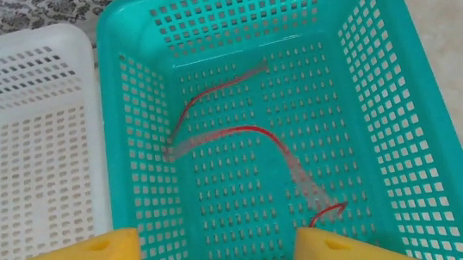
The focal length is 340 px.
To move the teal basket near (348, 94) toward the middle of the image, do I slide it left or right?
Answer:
left
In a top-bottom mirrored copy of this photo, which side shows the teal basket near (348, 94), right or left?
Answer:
right
